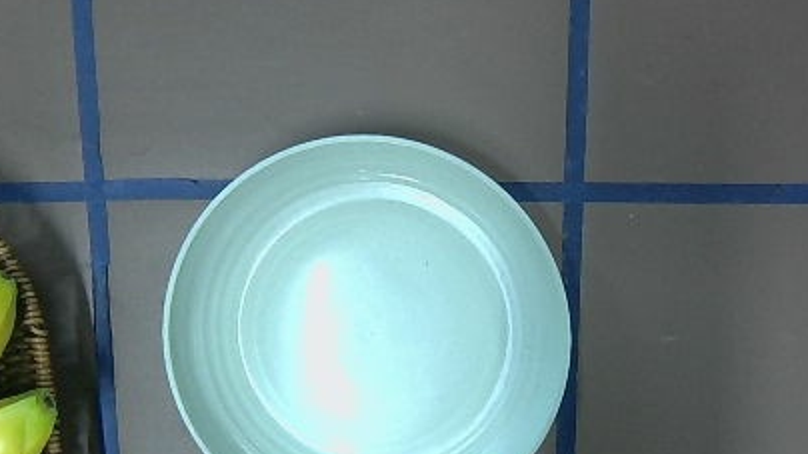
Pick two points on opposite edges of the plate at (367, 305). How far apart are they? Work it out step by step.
Real span ≈ 19.6 cm
Opposite edges: (163, 336), (569, 336)
Span in pixels = 569 - 163 = 406 px
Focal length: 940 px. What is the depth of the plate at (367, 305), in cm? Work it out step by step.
Distance from the camera = focal length · real span / span in pixels = 940 · 19.6 / 406 = 45.4 cm
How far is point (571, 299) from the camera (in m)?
0.469
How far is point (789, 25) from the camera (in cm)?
44.5
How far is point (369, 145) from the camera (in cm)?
43.7
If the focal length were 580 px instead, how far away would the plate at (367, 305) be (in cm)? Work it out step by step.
Distance from the camera = focal length · real span / span in pixels = 580 · 19.6 / 406 = 28.0 cm
